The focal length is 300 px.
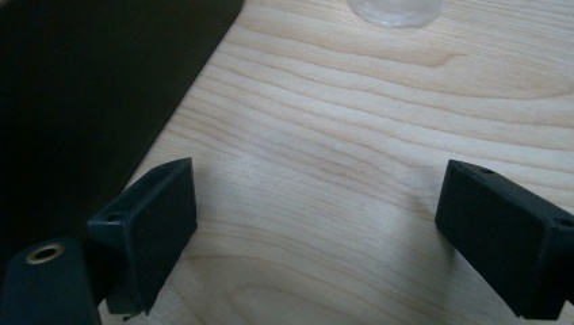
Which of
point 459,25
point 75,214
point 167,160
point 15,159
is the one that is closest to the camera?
point 15,159

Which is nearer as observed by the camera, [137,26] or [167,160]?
[137,26]

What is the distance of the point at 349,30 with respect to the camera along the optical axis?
0.144m

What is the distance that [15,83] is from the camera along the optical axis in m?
0.062

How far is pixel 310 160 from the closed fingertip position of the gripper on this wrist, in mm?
7

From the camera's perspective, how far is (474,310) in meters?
0.087

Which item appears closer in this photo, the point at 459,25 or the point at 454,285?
the point at 454,285

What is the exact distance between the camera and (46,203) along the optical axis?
0.251ft

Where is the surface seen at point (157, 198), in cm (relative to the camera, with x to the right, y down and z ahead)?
(-3.0, 0.9, 6.9)

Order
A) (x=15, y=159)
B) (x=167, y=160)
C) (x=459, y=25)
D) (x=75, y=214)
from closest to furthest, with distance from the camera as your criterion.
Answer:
1. (x=15, y=159)
2. (x=75, y=214)
3. (x=167, y=160)
4. (x=459, y=25)

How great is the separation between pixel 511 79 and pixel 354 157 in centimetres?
8.3

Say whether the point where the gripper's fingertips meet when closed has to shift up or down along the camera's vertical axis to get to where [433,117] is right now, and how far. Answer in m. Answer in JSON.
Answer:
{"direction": "up", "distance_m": 0.025}

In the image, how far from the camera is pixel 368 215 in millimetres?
101

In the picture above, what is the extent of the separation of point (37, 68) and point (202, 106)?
6.2cm

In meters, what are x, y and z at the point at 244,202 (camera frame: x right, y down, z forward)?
(-0.015, 0.014, 0.104)

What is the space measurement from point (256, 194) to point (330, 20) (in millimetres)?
98

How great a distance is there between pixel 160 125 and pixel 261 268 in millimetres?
67

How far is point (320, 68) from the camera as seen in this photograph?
13.3 cm

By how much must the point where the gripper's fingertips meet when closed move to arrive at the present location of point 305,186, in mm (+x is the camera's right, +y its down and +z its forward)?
(-2, 2, -6)

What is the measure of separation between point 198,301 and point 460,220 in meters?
0.079

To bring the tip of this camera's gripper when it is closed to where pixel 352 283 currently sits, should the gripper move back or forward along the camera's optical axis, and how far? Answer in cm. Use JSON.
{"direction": "back", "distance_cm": 2.1}

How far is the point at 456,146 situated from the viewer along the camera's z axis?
113 millimetres

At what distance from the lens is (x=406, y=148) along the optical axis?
113 millimetres

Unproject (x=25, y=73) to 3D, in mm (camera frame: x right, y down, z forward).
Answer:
(-56, -19, 63)

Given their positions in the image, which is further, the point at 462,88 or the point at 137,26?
the point at 462,88

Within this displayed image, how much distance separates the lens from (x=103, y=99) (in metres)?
0.085
